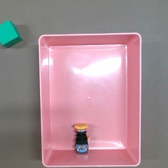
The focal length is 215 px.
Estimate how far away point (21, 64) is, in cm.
60.9
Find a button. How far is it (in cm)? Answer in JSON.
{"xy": [81, 139], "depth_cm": 59.6}
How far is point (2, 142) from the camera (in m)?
0.631
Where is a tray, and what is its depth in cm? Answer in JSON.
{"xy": [134, 96], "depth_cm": 54.7}
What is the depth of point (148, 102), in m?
0.604
